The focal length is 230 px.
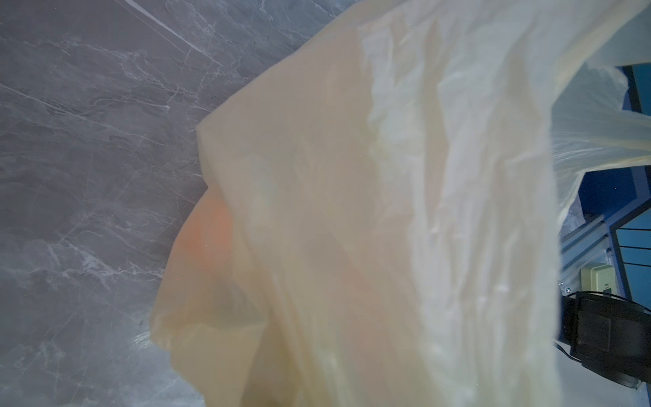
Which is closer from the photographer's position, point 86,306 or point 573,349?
point 86,306

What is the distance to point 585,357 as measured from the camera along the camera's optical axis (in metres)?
0.28

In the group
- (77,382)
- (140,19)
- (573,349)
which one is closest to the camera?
(77,382)

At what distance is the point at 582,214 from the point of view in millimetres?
463

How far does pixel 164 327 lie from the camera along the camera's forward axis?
217 millimetres

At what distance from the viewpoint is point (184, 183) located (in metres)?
0.23

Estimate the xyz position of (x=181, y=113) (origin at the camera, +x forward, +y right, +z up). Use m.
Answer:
(0.234, -0.139, 0.082)

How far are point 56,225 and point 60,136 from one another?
7.4cm

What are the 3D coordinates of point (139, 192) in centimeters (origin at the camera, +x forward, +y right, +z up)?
(21.9, -17.1, 0.6)

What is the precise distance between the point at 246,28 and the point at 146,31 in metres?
0.10

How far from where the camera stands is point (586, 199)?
1.581 ft

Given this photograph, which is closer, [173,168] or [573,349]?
[173,168]

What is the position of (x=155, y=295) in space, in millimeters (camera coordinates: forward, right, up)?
(219, -155, -87)

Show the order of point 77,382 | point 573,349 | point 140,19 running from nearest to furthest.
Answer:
point 77,382 → point 140,19 → point 573,349

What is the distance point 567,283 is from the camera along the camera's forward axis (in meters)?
0.43

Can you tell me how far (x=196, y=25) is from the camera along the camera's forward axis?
9.52 inches

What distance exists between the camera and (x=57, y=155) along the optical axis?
7.87 inches

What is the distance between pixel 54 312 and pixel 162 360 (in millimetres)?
97

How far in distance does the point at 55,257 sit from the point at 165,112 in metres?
0.15

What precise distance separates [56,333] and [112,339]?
0.04 m

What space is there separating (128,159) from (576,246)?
736mm

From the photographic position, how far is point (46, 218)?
0.20 metres
